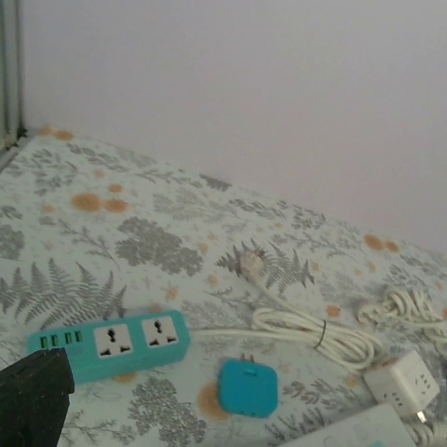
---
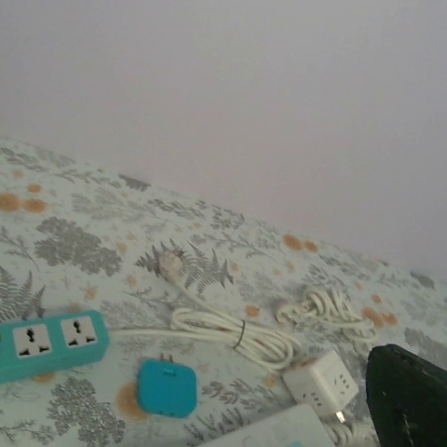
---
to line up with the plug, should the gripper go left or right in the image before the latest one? right
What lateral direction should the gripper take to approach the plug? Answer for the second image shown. right
